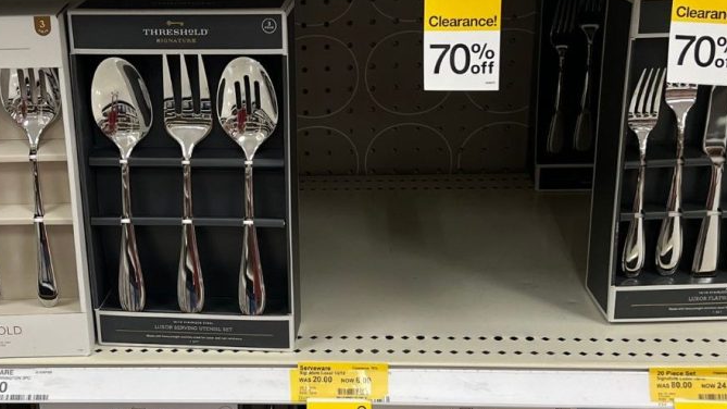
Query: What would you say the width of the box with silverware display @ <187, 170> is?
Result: 0.19 metres
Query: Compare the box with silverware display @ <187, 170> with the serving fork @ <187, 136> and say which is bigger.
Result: the box with silverware display
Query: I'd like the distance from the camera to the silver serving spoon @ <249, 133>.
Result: 1.28 metres
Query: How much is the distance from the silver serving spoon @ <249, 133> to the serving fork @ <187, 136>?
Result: 0.06 metres
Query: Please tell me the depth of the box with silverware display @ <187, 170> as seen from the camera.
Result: 1.29 metres
